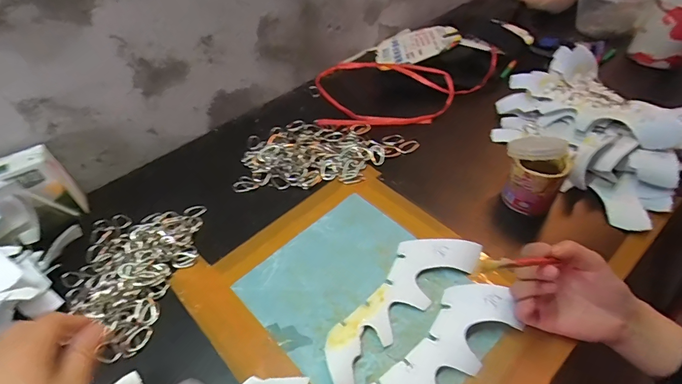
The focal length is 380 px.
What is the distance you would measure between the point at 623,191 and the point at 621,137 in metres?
0.07

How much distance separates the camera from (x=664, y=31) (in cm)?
62.4

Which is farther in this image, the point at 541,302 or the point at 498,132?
the point at 498,132

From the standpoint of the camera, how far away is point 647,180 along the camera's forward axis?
0.49m

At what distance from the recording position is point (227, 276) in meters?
0.46

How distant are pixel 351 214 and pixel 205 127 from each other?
33.4cm

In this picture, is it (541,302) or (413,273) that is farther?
(413,273)

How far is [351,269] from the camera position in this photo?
455mm

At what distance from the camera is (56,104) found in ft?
1.65

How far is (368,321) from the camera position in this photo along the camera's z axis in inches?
15.73

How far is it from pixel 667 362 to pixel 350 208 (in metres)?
0.36

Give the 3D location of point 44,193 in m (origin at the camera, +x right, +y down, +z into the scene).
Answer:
(-0.396, 0.002, 0.504)

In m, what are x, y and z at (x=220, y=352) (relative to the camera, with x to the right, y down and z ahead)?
(-0.128, 0.171, 0.402)

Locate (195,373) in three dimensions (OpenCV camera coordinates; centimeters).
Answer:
(-15.0, 18.8, 39.0)

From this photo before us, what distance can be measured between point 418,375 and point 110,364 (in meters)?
0.32

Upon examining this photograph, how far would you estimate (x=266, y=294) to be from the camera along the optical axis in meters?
0.44

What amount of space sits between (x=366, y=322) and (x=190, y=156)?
17.36 inches

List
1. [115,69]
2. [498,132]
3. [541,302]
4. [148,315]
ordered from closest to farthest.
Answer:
[541,302] < [148,315] < [115,69] < [498,132]

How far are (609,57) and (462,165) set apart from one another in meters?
0.42

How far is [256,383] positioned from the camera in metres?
0.34

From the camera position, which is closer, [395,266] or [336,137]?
[395,266]

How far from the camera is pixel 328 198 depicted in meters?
0.54

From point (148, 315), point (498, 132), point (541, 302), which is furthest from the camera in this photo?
point (498, 132)
